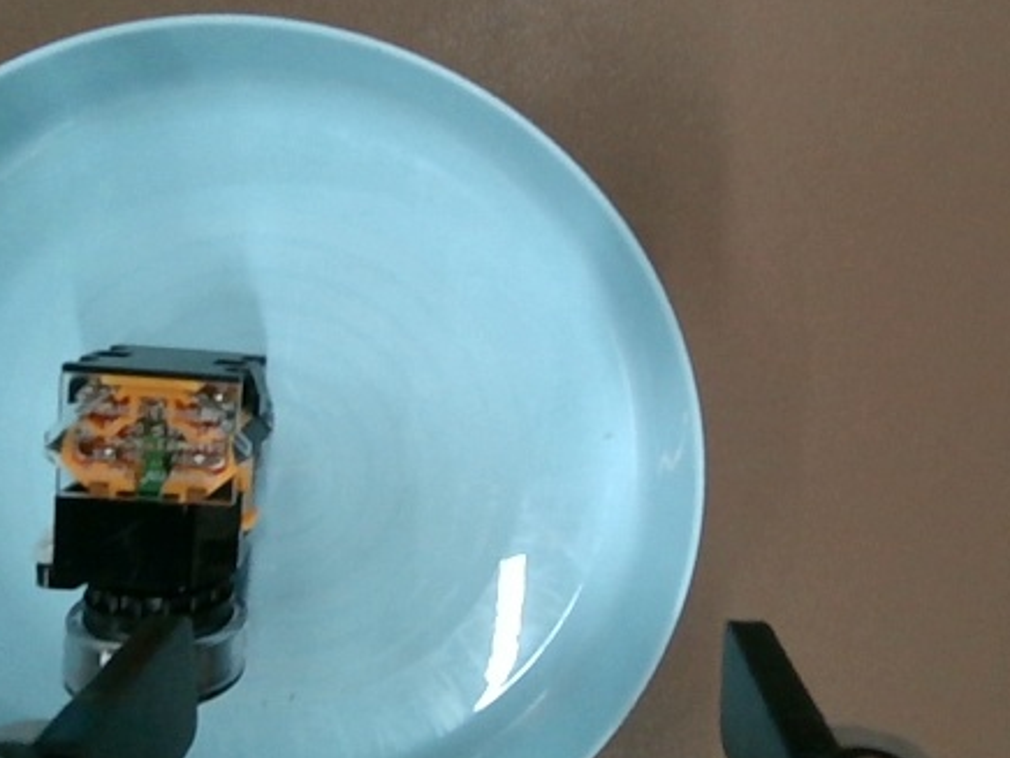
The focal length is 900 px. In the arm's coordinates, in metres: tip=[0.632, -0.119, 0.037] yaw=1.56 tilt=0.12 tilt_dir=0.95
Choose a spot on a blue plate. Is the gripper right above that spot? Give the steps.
Blue plate: at (304, 193)
Where the gripper would land: (452, 579)
Gap right in the image ≈ -0.028 m
Gap up in the image ≈ 0.087 m
Image right, in the arm's axes = (cos(yaw), sin(yaw)) = (cos(1.56), sin(1.56)) = (0.011, 1.000)
Image up, in the arm's axes = (-sin(yaw), cos(yaw)) = (-1.000, 0.011)
Move = gap right × image right + gap up × image up = -0.028 × (0.011, 1.000) + 0.087 × (-1.000, 0.011) = (-0.087, -0.027) m
Target = tip + move = (0.632, -0.119) + (-0.087, -0.027) = (0.545, -0.146) m
Length of the move = √((-0.087)² + (-0.027)²) = 0.091 m
Lined up (within 0.02 m)? 0.091 ≥ 0.02, so no
